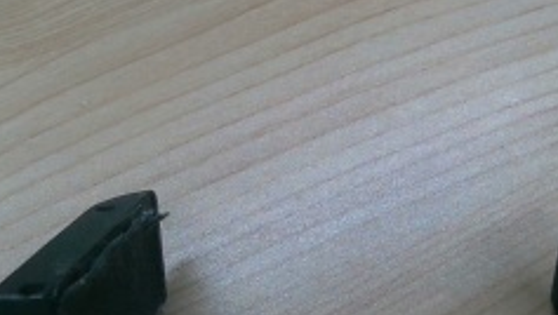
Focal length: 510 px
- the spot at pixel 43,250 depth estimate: 72 millimeters
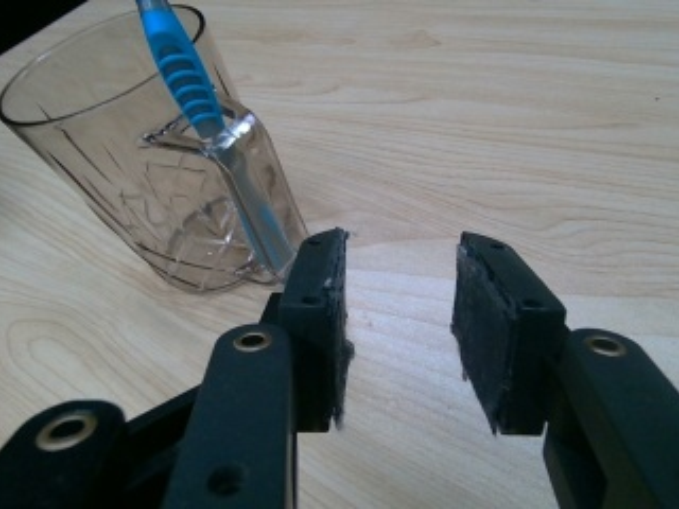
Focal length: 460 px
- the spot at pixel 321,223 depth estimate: 230 millimeters
